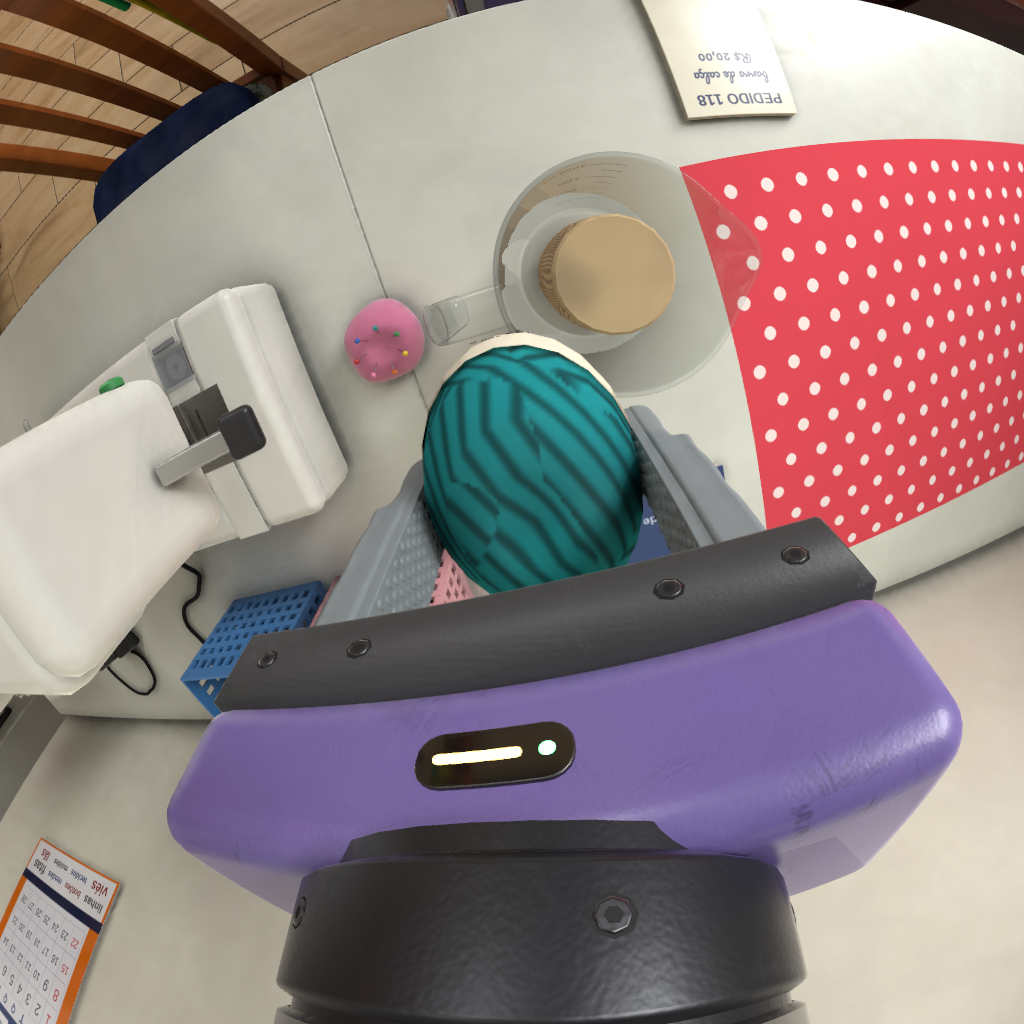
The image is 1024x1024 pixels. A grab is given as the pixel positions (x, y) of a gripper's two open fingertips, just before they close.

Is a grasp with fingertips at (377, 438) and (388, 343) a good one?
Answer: No

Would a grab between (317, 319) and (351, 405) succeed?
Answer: No

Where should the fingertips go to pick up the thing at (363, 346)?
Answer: [[365, 291], [413, 383]]

